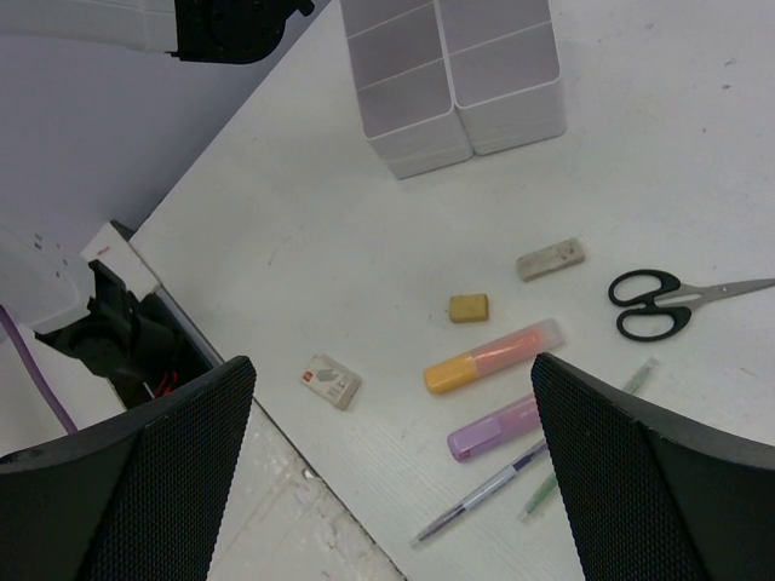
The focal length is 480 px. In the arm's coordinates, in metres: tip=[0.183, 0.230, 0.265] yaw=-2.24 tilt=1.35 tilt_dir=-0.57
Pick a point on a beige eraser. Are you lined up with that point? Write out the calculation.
Beige eraser: pixel (551, 258)
Going straight down, the gripper lands at: (538, 454)
Offset right in the image ~ 0.033 m
Offset up in the image ~ 0.156 m
Image right, in the arm's axes = (cos(yaw), sin(yaw)) = (cos(-2.24), sin(-2.24)) = (-0.620, -0.784)
Image up, in the arm's axes = (-sin(yaw), cos(yaw)) = (0.784, -0.620)
Move = offset right * image right + offset up * image up = 0.033 * (-0.620, -0.784) + 0.156 * (0.784, -0.620) = (0.102, -0.123) m
Target = tip + move = (0.183, 0.230) + (0.102, -0.123) = (0.285, 0.107) m
Distance to move = sqrt(0.102**2 + (-0.123)**2) = 0.160 m
Lined up (within 0.02 m)? 0.160 >= 0.02, so no
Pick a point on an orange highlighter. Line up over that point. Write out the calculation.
Orange highlighter: pixel (491, 356)
Going straight down, the gripper lands at: (538, 454)
Offset right in the image ~ -0.026 m
Offset up in the image ~ 0.076 m
Image right, in the arm's axes = (cos(yaw), sin(yaw)) = (cos(-2.24), sin(-2.24)) = (-0.620, -0.784)
Image up, in the arm's axes = (-sin(yaw), cos(yaw)) = (0.784, -0.620)
Move = offset right * image right + offset up * image up = -0.026 * (-0.620, -0.784) + 0.076 * (0.784, -0.620) = (0.076, -0.027) m
Target = tip + move = (0.183, 0.230) + (0.076, -0.027) = (0.259, 0.203) m
Distance to move = sqrt(0.076**2 + (-0.027)**2) = 0.081 m
Lined up to begin with (within 0.02 m)? 0.081 >= 0.02, so no
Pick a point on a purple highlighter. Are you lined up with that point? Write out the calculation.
Purple highlighter: pixel (494, 426)
Going straight down, the gripper lands at: (538, 454)
Offset right in the image ~ -0.028 m
Offset up in the image ~ 0.020 m
Image right, in the arm's axes = (cos(yaw), sin(yaw)) = (cos(-2.24), sin(-2.24)) = (-0.620, -0.784)
Image up, in the arm's axes = (-sin(yaw), cos(yaw)) = (0.784, -0.620)
Move = offset right * image right + offset up * image up = -0.028 * (-0.620, -0.784) + 0.020 * (0.784, -0.620) = (0.033, 0.010) m
Target = tip + move = (0.183, 0.230) + (0.033, 0.010) = (0.216, 0.240) m
Distance to move = sqrt(0.033**2 + 0.010**2) = 0.034 m
Lined up (within 0.02 m)? 0.034 >= 0.02, so no
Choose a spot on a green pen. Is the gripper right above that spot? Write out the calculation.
Green pen: pixel (543, 493)
Going straight down, the gripper lands at: (538, 454)
Offset right in the image ~ 0.000 m
Offset up in the image ~ -0.028 m
Image right, in the arm's axes = (cos(yaw), sin(yaw)) = (cos(-2.24), sin(-2.24)) = (-0.620, -0.784)
Image up, in the arm's axes = (-sin(yaw), cos(yaw)) = (0.784, -0.620)
Move = offset right * image right + offset up * image up = 0.000 * (-0.620, -0.784) + (-0.028) * (0.784, -0.620) = (-0.022, 0.017) m
Target = tip + move = (0.183, 0.230) + (-0.022, 0.017) = (0.161, 0.247) m
Distance to move = sqrt((-0.022)**2 + 0.017**2) = 0.028 m
Lined up (within 0.02 m)? 0.028 >= 0.02, so no
